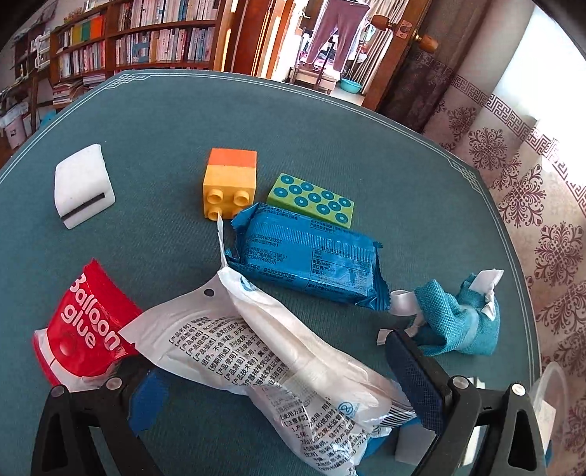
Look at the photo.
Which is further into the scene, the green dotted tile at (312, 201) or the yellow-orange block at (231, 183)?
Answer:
the green dotted tile
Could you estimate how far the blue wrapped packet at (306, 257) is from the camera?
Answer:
about 13.0 cm
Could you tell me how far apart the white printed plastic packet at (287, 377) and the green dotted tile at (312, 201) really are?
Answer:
about 11.9 cm
